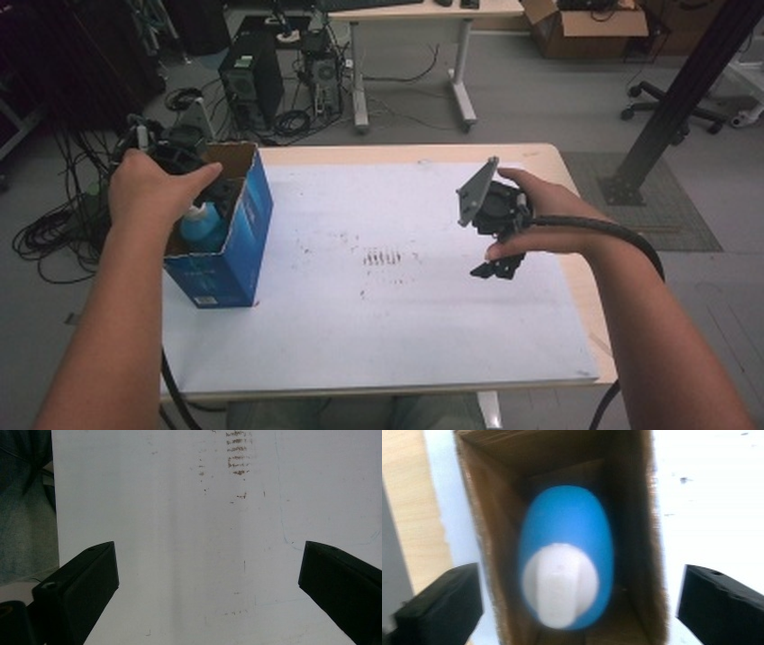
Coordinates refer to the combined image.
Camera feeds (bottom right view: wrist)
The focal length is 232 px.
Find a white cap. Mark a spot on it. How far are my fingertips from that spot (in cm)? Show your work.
Where the fingertips would meet: at (576, 573), depth ≈ 11.4 cm
White cap: at (565, 562), depth ≈ 9.4 cm
Ahead = object depth − fingertip depth = 9.4 − 11.4 = -2.0 cm
Right of the fingertips ≈ -0.6 cm
Down from the fingertips ≈ -0.6 cm
Distance = √(ahead² + right² + down²) = √((-2.0)² + (-0.6)² + (-0.6)²) = 2.2 cm
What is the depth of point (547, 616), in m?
0.097
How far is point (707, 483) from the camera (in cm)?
26.1
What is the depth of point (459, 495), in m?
0.305
